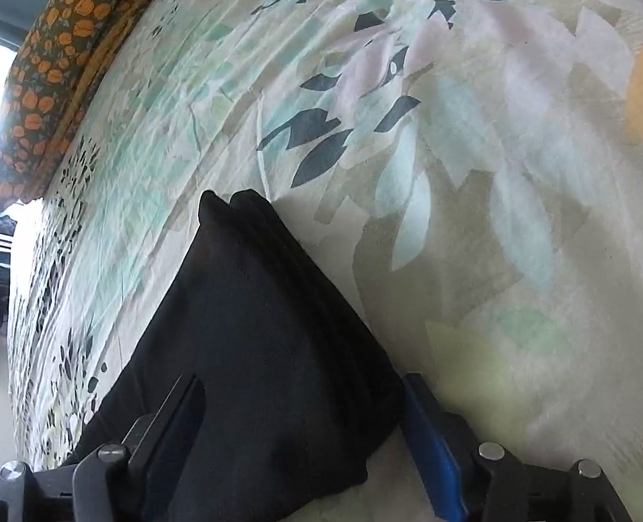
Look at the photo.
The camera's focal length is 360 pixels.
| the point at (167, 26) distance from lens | 48.1 cm |
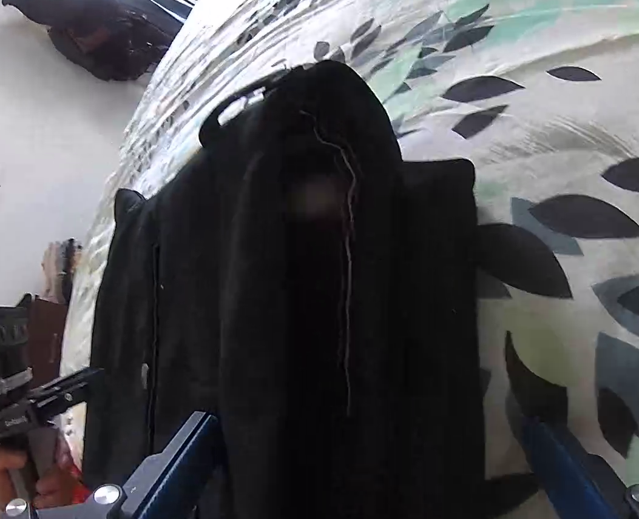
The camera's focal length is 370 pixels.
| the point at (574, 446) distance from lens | 6.8 cm |
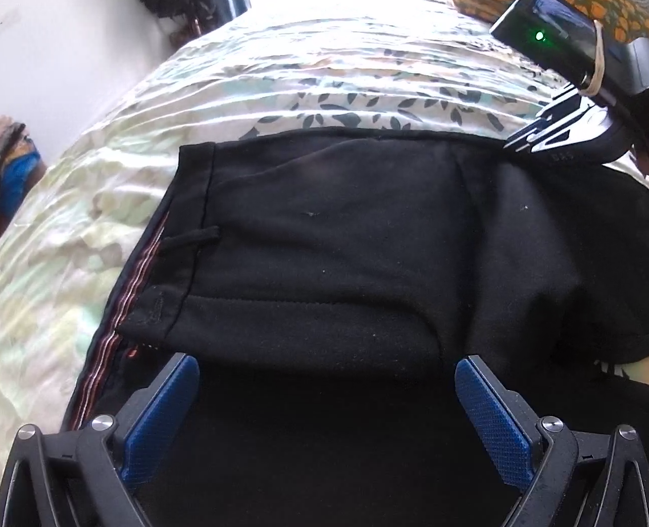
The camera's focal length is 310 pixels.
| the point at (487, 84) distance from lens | 32.2 cm |
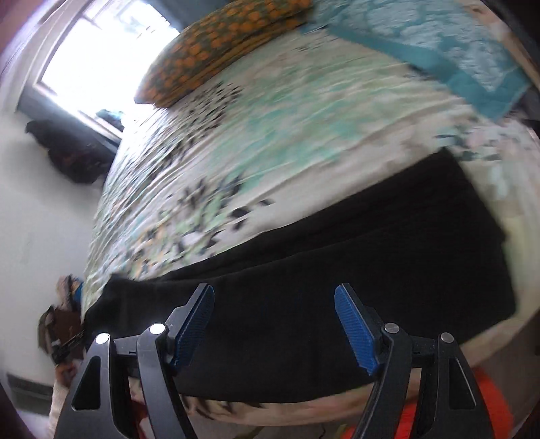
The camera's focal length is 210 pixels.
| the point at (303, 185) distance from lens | 26.3 cm |
